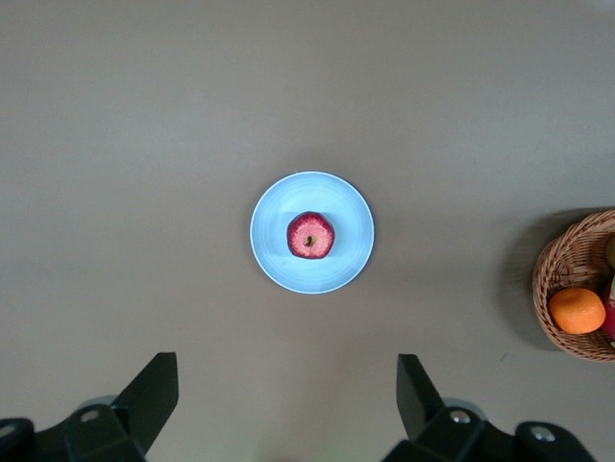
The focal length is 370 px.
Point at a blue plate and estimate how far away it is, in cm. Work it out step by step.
Location: (306, 192)
Endpoints: (268, 275), (355, 189)
Size in pixels = sqrt((355 - 268)^2 + (275 - 189)^2) = 122 px
Physical size ≈ 19.9 cm
Distance from the camera = focal length * physical size / size in pixels = 370 * 19.9 / 122 = 60.4 cm
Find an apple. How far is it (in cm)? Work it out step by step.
Location: (310, 233)
Endpoints: (286, 235), (334, 235)
Size in pixels = 334 - 286 = 48 px
Physical size ≈ 7.0 cm
Distance from the camera = focal length * physical size / size in pixels = 370 * 7.0 / 48 = 54.0 cm
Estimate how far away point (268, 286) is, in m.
0.644
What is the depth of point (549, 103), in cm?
58.4
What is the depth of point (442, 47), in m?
0.574
